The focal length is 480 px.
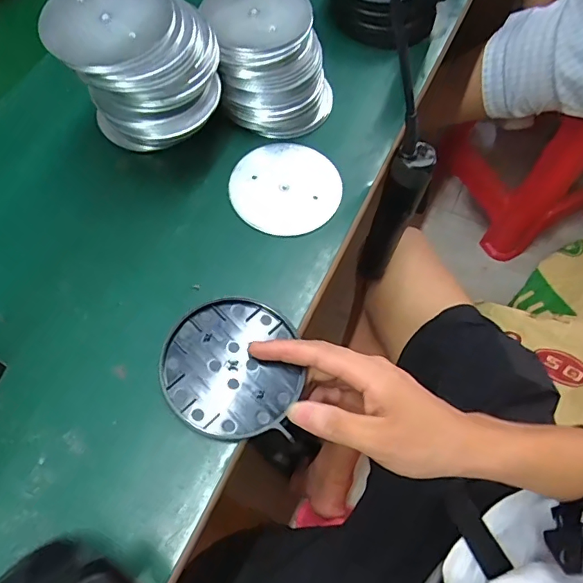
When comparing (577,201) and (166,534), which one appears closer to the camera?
(166,534)

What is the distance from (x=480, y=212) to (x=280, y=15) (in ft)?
3.16

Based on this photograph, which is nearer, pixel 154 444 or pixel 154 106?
pixel 154 444

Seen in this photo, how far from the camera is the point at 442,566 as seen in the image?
16.39 inches

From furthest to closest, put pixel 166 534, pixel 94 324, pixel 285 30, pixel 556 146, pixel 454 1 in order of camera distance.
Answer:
1. pixel 556 146
2. pixel 454 1
3. pixel 285 30
4. pixel 94 324
5. pixel 166 534

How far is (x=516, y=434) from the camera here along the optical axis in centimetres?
33.2

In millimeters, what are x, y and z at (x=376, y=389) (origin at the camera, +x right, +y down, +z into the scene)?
(55, 64, 312)

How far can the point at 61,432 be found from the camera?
31.0cm

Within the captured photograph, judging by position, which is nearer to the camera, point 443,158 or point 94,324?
point 94,324

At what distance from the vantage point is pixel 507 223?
1.19m

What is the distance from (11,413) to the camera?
1.029 ft

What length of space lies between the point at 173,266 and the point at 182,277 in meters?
0.01

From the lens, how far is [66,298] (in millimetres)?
351

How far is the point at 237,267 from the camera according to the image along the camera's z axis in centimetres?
36.5

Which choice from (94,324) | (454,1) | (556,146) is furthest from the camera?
(556,146)

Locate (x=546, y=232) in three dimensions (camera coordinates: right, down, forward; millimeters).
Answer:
(624, -145, 1208)

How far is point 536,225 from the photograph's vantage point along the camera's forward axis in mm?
1175

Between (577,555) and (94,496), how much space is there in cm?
32.4

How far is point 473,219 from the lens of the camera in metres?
1.23

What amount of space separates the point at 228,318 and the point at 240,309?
0.01 metres

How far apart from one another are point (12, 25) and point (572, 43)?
828 mm

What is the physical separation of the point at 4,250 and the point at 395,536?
0.42 meters

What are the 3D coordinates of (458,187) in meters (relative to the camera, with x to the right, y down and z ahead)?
(0.420, -0.261, 1.232)
